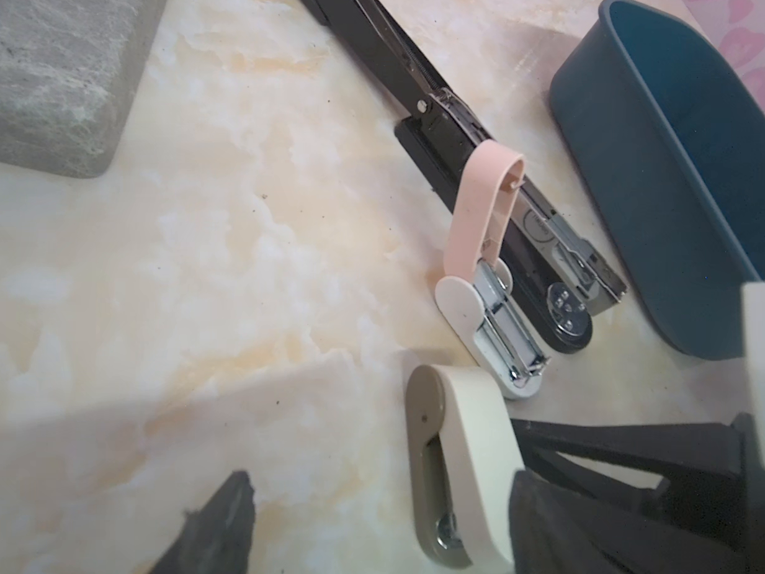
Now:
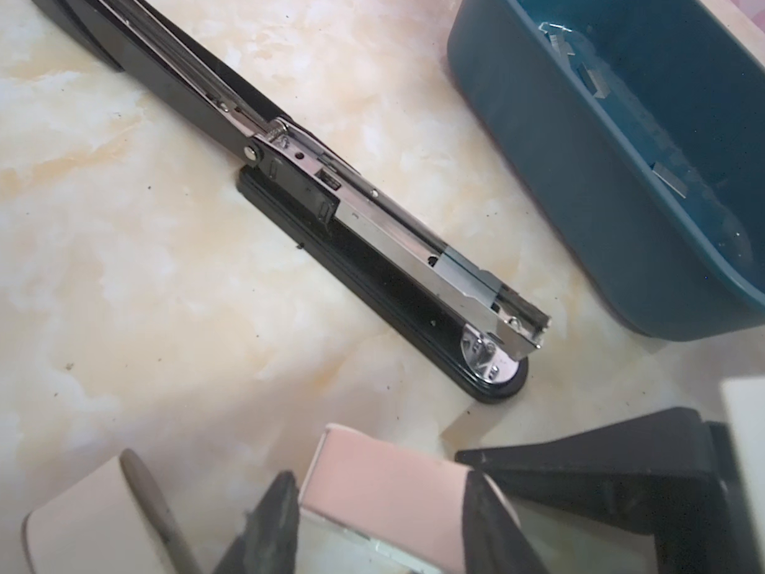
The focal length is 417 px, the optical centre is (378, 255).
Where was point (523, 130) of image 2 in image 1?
[606, 156]
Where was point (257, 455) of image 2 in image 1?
[381, 307]
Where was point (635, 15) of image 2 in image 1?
[702, 105]
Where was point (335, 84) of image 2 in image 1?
[464, 80]
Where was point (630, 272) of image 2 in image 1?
[673, 284]
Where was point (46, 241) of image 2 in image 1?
[258, 109]
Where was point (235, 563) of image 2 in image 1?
on the gripper
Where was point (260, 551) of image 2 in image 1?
on the gripper
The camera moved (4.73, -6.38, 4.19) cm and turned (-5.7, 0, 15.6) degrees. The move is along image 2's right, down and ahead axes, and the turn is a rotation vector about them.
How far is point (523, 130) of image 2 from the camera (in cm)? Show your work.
In image 1: (606, 156)
Lens distortion: small
With the camera's turn undone = (606, 156) rotated by (5.7, 0, -15.6) degrees = (572, 51)
Disparity in y = 51 - 130 = -79 px
Pixels from centre = 51 - 255 = -204 px
Depth = (focal length × move down - pixels from centre × move ahead) / disparity = (417 × (-6.38) - (-204) × 4.19) / (-79) = (-2660.46 - (-854.76)) / (-79) = -1805.7 / (-79) = 22.9 cm
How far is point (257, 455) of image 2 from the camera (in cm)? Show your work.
In image 1: (381, 307)
Lens distortion: small, but non-square pixels can throw off triangulation
Depth ≈ 14.8 cm
